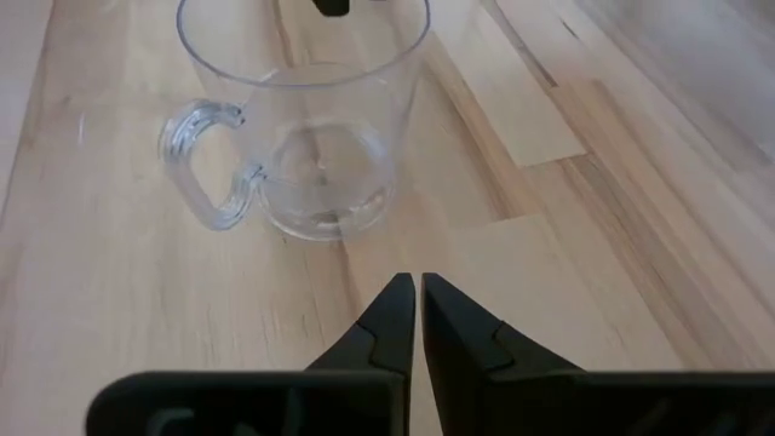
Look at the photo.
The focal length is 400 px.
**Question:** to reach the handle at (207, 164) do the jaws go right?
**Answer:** Nope.

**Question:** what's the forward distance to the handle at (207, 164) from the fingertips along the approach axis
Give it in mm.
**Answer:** It's 88 millimetres.

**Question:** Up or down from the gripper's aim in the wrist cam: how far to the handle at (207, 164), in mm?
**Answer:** You need 15 millimetres up.

